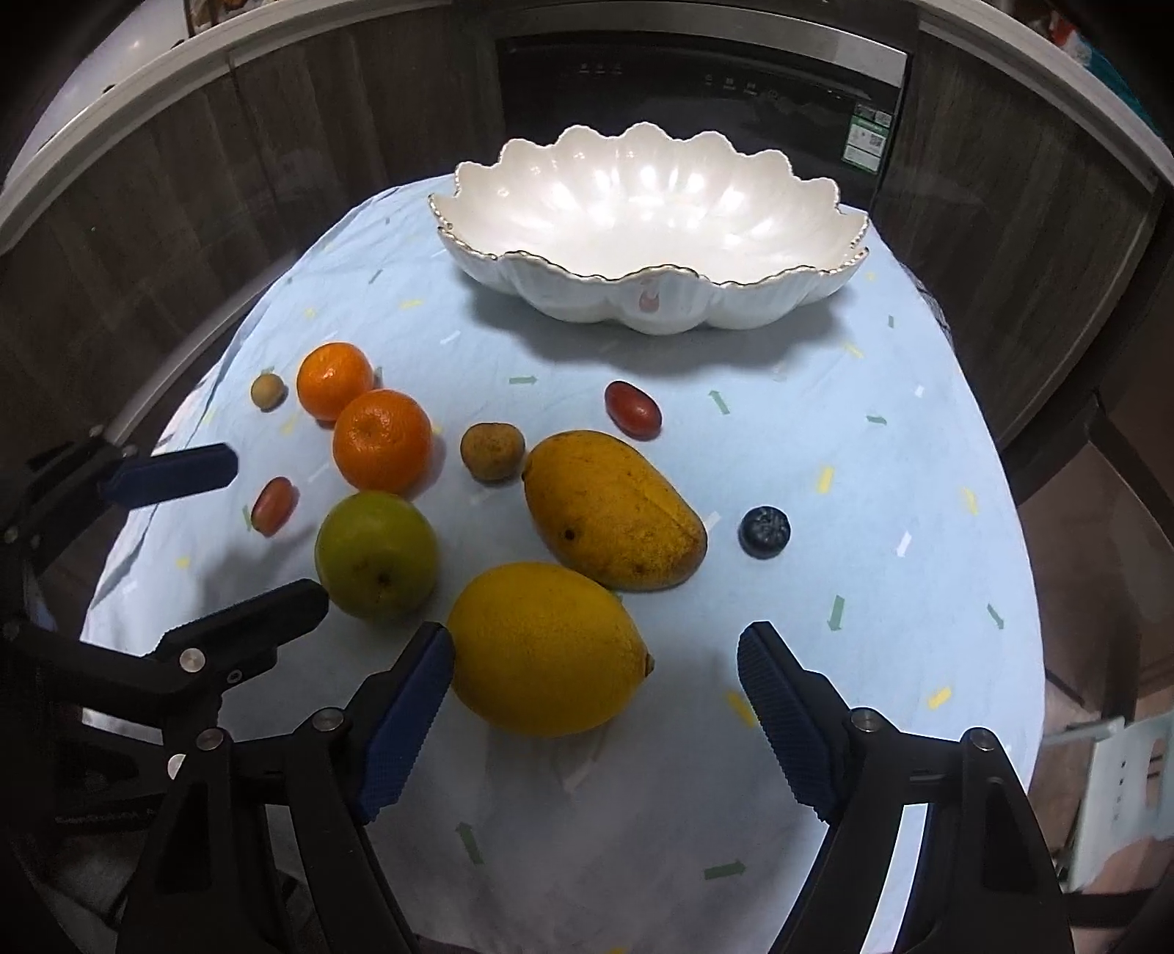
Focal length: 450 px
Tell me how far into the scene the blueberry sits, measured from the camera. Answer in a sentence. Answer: The range from the camera to the blueberry is 0.17 m.
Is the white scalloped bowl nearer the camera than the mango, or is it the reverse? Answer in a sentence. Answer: Measured from the camera, the closer of the white scalloped bowl and the mango is the mango.
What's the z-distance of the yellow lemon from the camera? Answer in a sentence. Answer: Relative to the camera, the yellow lemon sits at a depth of 0.11 m.
